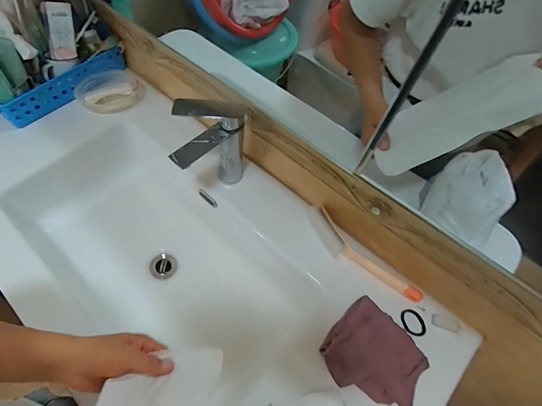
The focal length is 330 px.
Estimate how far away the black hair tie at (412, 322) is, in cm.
54.7
